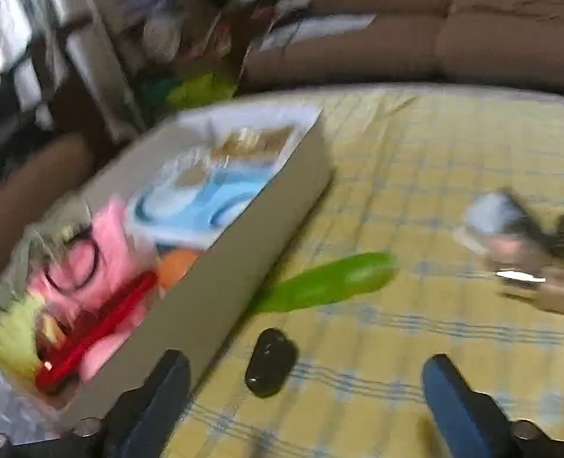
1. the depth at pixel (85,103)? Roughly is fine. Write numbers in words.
Thirty-three inches.
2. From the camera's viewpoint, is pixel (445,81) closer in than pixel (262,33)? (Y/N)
Y.
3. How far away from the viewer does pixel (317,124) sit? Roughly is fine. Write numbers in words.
Eleven inches.
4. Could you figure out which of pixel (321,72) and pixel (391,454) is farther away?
Pixel (321,72).
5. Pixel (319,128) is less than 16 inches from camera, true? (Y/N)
Y.
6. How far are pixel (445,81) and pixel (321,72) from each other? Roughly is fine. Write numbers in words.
Fourteen inches.
